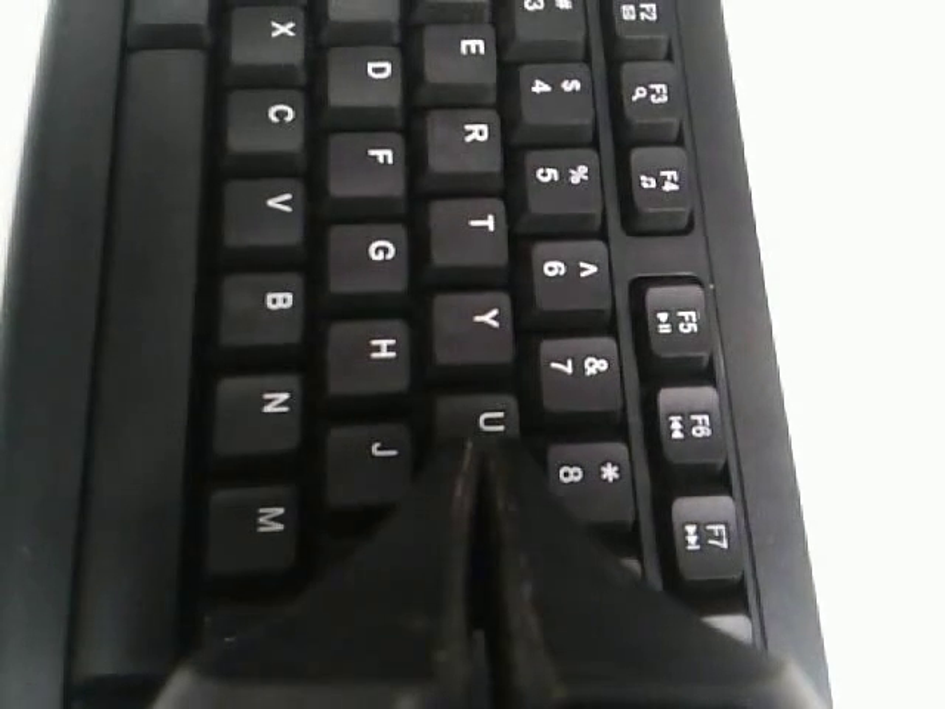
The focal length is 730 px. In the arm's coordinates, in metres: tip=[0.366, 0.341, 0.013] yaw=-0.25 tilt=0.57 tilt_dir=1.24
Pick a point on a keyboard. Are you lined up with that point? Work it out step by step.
Keyboard: at (332, 237)
Where the gripper would land: (479, 528)
Error right in the picture ~ -0.029 m
Error up in the picture ~ 0.052 m
Picture right, in the arm's axes = (cos(yaw), sin(yaw)) = (cos(-0.25), sin(-0.25)) = (0.969, -0.247)
Picture up, in the arm's axes = (-sin(yaw), cos(yaw)) = (0.247, 0.969)
Move = error right * picture right + error up * picture up = -0.029 * (0.969, -0.247) + 0.052 * (0.247, 0.969) = (-0.015, 0.058) m
New position = tip + move = (0.366, 0.341) + (-0.015, 0.058) = (0.351, 0.399) m
Distance to move = sqrt((-0.015)**2 + 0.058**2) = 0.060 m
Lined up (within 0.02 m)? 0.060 >= 0.02, so no
